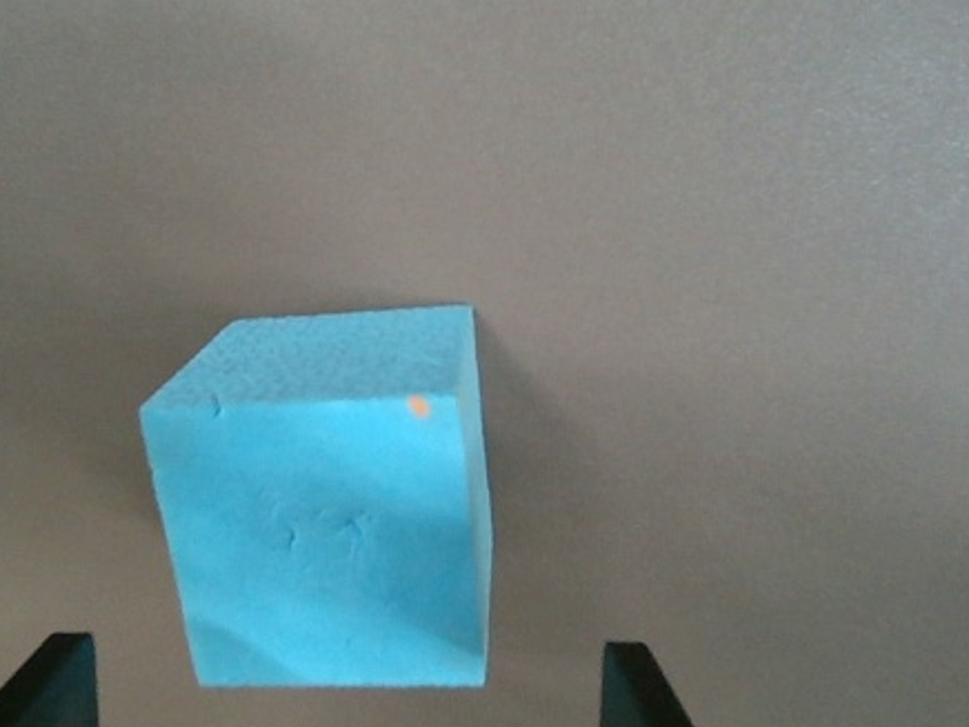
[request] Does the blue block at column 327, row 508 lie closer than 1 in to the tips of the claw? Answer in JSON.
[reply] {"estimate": false}
